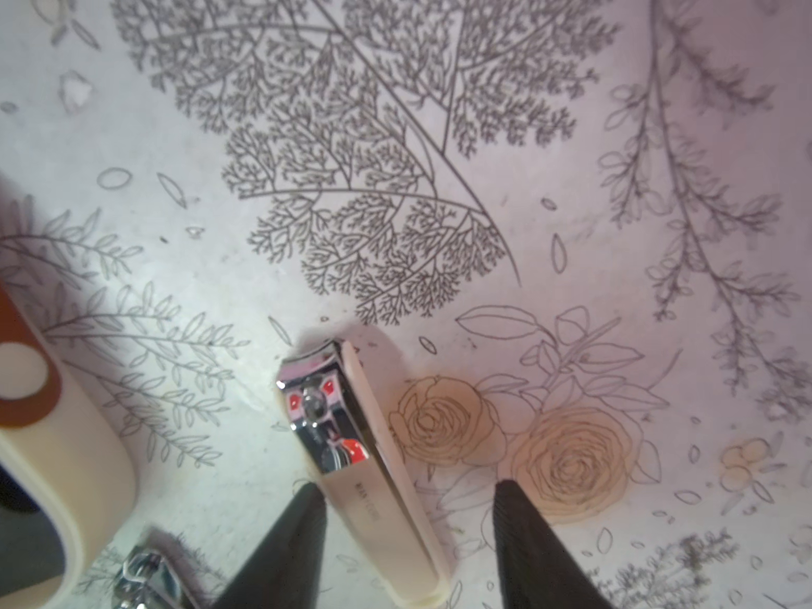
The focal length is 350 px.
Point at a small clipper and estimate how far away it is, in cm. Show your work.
Pixel: (334, 413)
Opposite edges: (327, 498), (402, 464)
Size in the image = √((402 - 327)² + (498 - 464)²) = 82 px
Actual size ≈ 2.1 cm
Depth = focal length × actual size / size in the image = 350 × 2.1 / 82 = 9.0 cm
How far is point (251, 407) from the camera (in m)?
0.094
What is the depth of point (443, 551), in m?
0.111
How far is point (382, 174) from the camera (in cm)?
7.7
